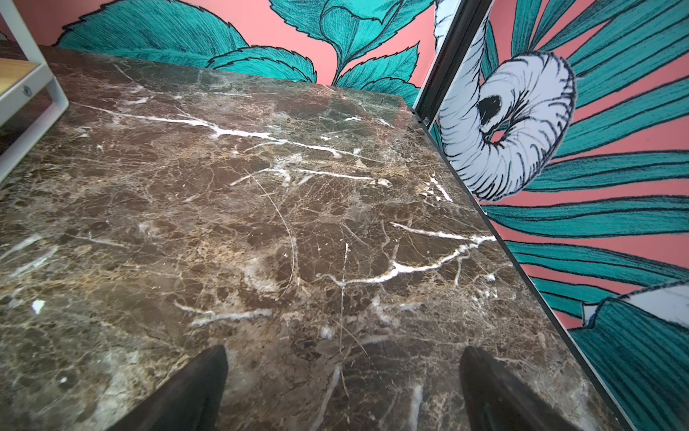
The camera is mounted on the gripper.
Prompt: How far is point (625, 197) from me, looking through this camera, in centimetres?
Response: 21.5cm or so.

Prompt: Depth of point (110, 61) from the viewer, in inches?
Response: Estimated at 12.0in.

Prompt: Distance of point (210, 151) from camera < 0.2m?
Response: No

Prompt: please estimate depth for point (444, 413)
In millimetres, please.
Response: Roughly 149mm.

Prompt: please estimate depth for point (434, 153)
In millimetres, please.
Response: It's roughly 335mm from the lens.

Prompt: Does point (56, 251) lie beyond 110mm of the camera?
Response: Yes

